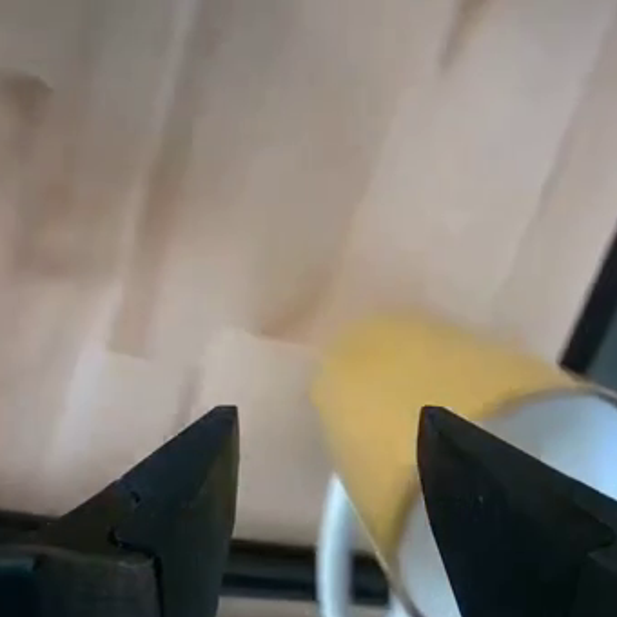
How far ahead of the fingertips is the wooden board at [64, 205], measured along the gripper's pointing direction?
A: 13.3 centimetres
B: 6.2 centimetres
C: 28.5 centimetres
A
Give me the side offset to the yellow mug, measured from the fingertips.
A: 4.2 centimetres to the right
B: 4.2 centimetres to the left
A
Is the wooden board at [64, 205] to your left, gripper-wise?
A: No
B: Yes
B
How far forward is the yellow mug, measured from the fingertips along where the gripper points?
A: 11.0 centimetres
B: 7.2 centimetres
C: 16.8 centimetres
A
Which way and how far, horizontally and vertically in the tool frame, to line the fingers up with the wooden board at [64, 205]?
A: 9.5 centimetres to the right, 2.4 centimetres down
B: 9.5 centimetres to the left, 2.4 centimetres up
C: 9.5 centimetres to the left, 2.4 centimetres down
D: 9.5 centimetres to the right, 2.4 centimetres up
B
